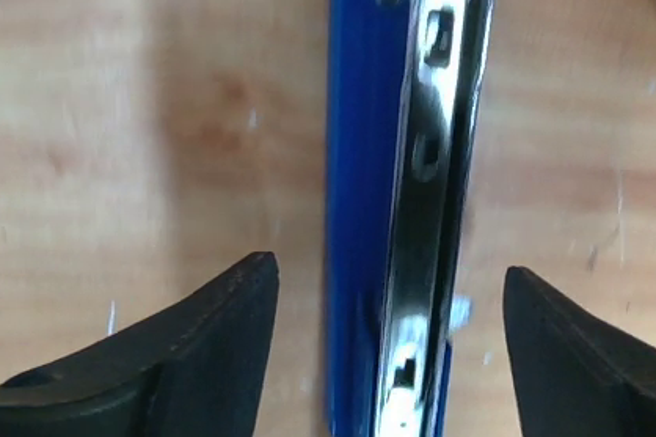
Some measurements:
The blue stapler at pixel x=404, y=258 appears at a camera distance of 136 millimeters.
